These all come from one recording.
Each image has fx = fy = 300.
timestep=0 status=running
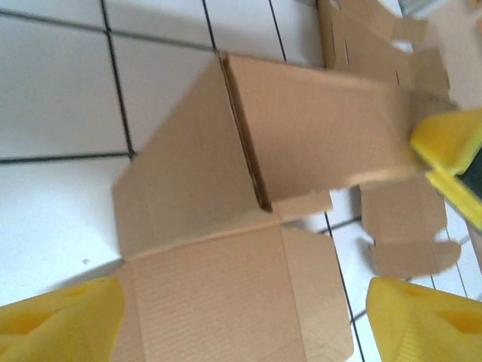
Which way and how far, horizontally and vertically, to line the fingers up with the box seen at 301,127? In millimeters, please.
20 mm right; 43 mm up
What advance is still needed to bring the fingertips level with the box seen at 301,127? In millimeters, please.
35 mm
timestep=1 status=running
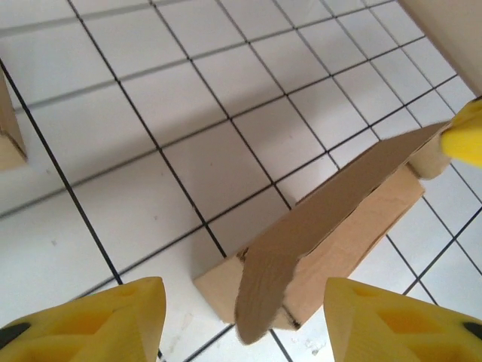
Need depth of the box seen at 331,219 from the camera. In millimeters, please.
154 mm
